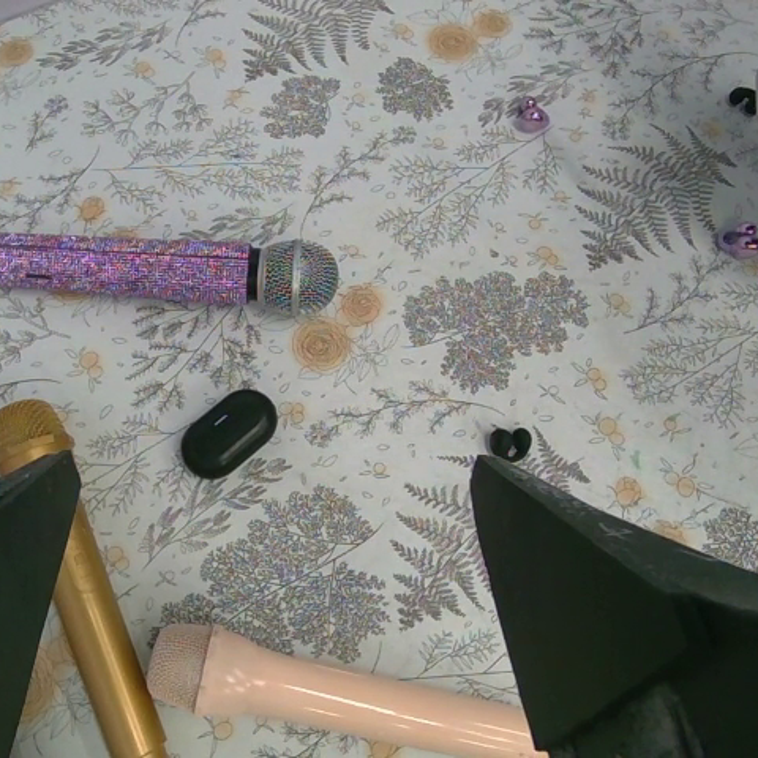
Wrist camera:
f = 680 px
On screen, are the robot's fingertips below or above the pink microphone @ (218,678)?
above
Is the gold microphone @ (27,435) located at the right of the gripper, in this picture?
no
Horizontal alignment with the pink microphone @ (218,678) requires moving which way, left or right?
left
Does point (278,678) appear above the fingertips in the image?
no
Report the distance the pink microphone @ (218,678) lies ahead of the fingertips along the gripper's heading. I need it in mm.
28mm
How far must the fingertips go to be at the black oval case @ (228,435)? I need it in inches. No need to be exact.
11in
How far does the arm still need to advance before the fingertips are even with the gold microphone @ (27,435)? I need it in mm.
150mm
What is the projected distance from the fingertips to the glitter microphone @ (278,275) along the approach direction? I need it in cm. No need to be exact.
25cm
